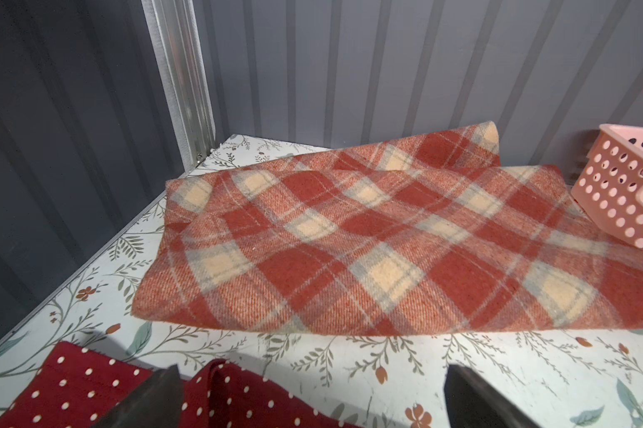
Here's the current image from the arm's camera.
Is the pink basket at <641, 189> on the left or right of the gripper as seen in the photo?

right

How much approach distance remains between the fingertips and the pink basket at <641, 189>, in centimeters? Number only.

18.9

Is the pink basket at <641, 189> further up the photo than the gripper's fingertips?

yes

